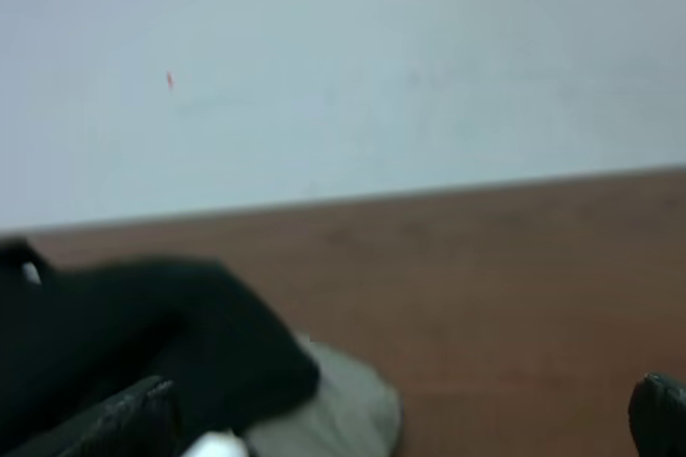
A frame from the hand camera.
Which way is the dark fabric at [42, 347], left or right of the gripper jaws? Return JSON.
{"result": "left"}
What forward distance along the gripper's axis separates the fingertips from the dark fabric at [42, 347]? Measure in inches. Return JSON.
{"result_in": 2.7}
